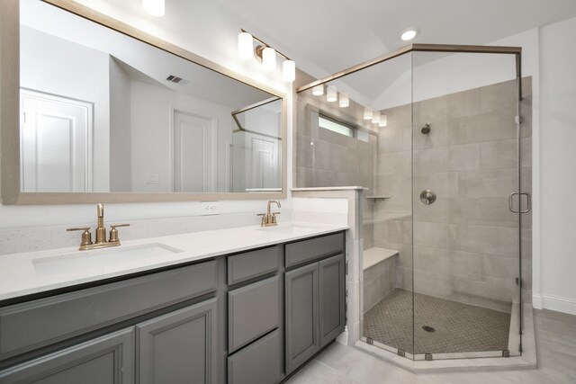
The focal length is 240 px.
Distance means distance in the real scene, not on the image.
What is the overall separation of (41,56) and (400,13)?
2384mm

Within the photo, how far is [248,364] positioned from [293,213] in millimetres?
1221

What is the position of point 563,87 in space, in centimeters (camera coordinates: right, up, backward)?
(246, 93, -213)

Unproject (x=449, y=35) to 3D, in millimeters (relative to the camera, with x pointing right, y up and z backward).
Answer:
(1534, 1487, -2271)

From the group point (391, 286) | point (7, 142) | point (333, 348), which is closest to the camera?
point (7, 142)

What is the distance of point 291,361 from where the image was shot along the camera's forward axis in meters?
1.31

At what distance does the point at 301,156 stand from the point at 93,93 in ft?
4.97

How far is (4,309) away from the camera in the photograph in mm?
579

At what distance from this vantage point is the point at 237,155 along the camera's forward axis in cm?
171

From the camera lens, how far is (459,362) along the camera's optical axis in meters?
1.50

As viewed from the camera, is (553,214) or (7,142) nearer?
(7,142)

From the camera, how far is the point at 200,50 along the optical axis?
1.55m

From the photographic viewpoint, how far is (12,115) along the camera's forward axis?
0.94m

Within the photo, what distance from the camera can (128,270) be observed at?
2.46 feet

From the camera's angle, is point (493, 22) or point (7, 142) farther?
point (493, 22)

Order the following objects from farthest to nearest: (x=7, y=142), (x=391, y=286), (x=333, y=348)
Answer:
(x=391, y=286), (x=333, y=348), (x=7, y=142)

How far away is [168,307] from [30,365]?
1.13ft

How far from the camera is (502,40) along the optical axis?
2344mm

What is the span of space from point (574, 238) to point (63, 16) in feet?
12.6

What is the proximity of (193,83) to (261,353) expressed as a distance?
157cm

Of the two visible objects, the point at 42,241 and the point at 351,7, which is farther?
the point at 351,7

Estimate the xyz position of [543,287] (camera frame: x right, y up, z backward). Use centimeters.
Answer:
(234, -88, -220)

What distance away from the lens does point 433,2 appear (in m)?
1.90
